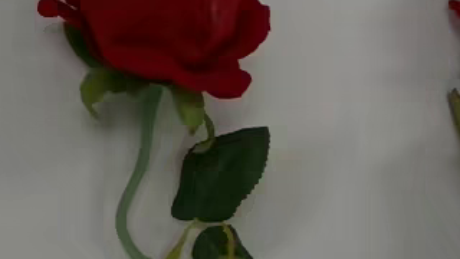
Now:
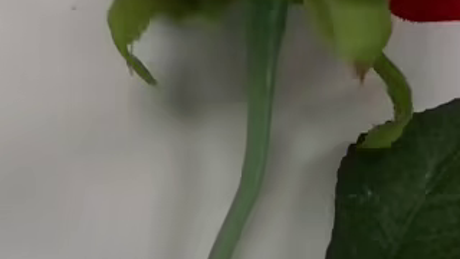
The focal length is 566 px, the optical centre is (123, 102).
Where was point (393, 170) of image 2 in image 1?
[206, 163]
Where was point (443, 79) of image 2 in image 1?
[235, 116]
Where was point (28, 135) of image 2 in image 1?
[28, 139]
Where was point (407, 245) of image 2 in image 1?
[209, 197]
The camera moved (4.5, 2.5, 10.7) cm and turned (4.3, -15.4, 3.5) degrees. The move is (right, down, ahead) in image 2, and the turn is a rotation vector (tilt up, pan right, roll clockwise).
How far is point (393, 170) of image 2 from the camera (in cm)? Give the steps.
Same point in image 1: (206, 163)
Lens distortion: small
With the camera's turn undone = (206, 163) rotated by (-4.3, 15.4, -3.5) degrees = (379, 203)
Shift in y = 203 - 170 = 33 px
Pixels from centre = 203 - 102 = 101 px
Depth = (focal length * move down - pixels from centre * move ahead) / shift = (566 * 2.5 - 101 * 10.7) / 33 = (1415 - 1080.7) / 33 = 334.3 / 33 = 10.1 cm
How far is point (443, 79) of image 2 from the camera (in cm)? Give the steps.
Same point in image 1: (235, 116)
Lens distortion: small
With the camera's turn undone = (235, 116) rotated by (-4.3, 15.4, -3.5) degrees = (409, 150)
Shift in y = 150 - 79 = 71 px
Pixels from centre = 150 - 102 = 48 px
Depth = (focal length * move down - pixels from centre * move ahead) / shift = (566 * 2.5 - 48 * 10.7) / 71 = (1415 - 513.6) / 71 = 901.4 / 71 = 12.7 cm
